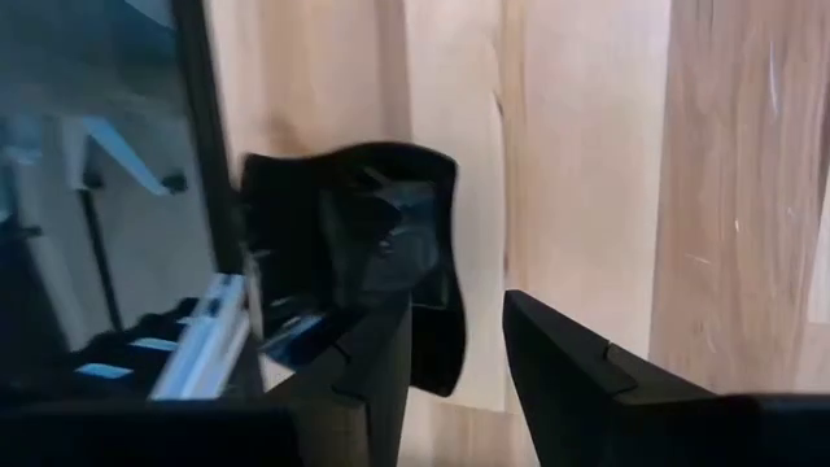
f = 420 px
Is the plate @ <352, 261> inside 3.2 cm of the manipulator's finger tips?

No

